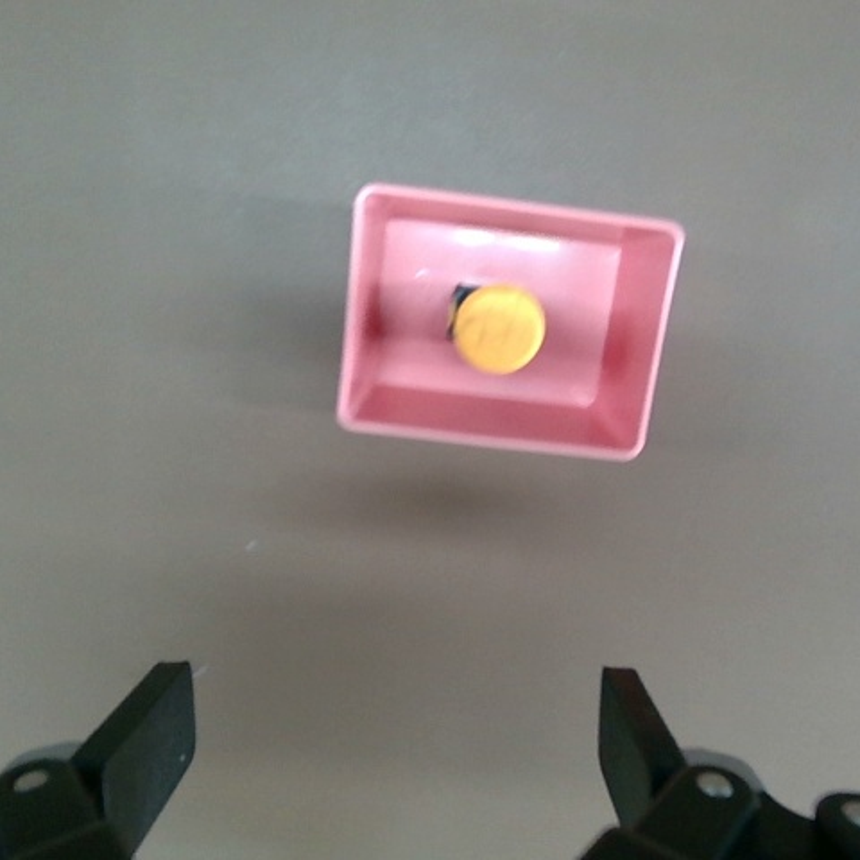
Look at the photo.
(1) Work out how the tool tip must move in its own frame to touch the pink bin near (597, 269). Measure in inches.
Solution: 3.7 to the right / 4.8 up / 8.9 forward
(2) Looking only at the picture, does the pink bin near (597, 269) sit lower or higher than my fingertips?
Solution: higher
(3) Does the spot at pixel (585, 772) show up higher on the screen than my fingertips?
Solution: no
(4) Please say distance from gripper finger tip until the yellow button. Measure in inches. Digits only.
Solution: 7.0
